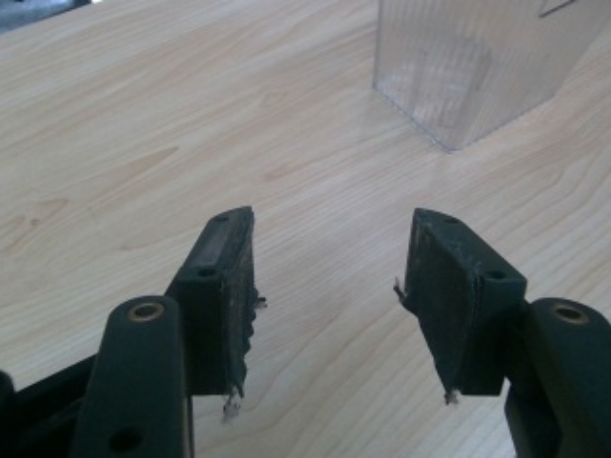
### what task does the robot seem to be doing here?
Unclear, gripper open and empty over a table

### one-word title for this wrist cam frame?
Gripper

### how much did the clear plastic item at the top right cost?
I can't tell its price from the photo.

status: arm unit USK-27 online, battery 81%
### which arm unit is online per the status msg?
Unit USK-27

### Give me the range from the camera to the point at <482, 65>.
20.1 cm

